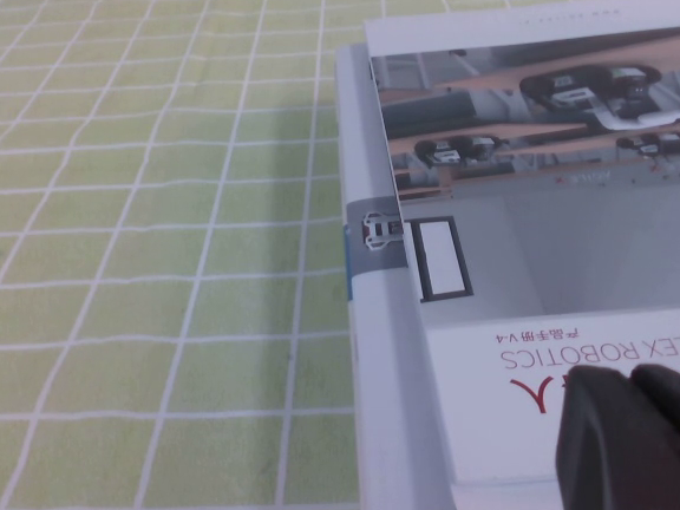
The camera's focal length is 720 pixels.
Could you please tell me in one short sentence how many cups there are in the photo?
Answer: There are no cups in the photo.
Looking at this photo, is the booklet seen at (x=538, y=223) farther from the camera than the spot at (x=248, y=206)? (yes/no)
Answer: No.
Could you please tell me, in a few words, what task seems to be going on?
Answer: Possibly picking up a booklet
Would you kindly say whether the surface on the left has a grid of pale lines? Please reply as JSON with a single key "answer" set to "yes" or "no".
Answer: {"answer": "yes"}
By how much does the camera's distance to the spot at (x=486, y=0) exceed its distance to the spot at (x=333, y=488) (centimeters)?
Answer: 30.2 centimetres.
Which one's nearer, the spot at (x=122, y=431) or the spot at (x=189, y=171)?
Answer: The spot at (x=122, y=431).
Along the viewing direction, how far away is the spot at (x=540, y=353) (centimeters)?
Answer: 21.3 centimetres.
